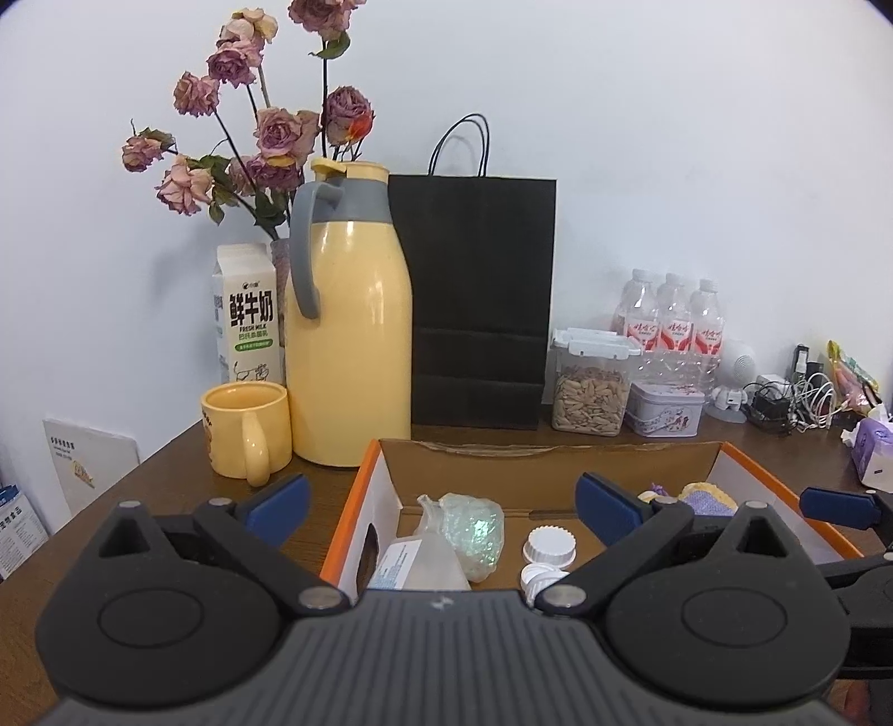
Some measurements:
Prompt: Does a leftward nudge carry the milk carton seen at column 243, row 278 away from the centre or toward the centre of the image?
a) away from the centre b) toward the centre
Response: a) away from the centre

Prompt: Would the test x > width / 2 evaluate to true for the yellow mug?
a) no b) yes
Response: a) no

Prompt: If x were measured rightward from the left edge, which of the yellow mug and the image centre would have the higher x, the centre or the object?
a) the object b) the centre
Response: b) the centre

